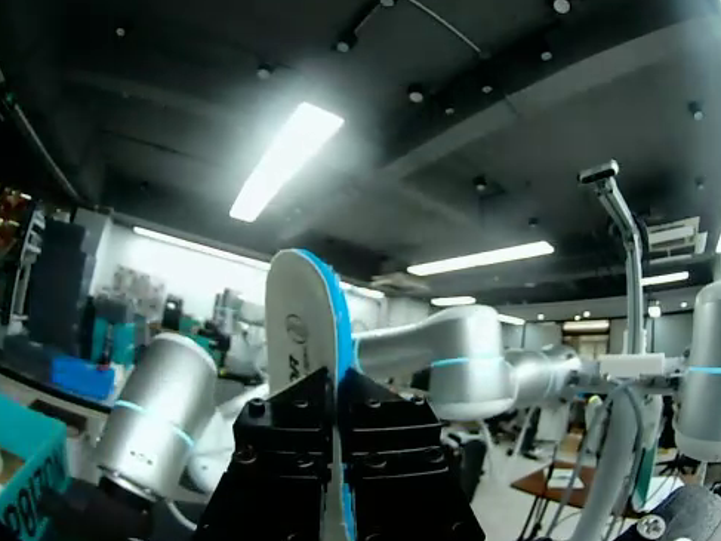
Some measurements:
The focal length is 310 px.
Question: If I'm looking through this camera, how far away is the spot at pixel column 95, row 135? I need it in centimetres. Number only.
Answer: 278.7

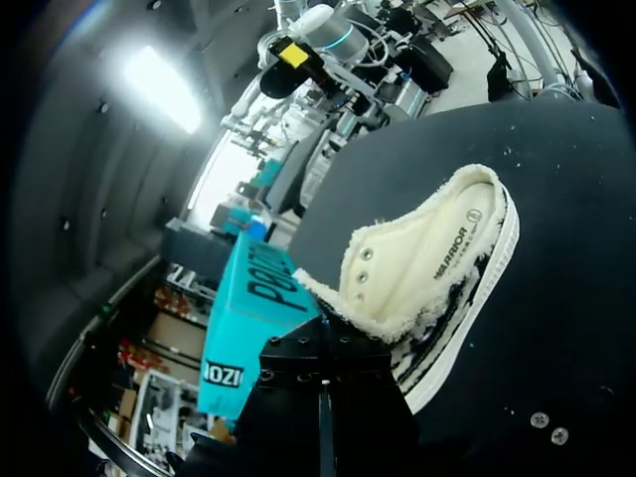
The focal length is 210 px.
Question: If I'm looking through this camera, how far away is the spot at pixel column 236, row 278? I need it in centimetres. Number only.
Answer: 30.3

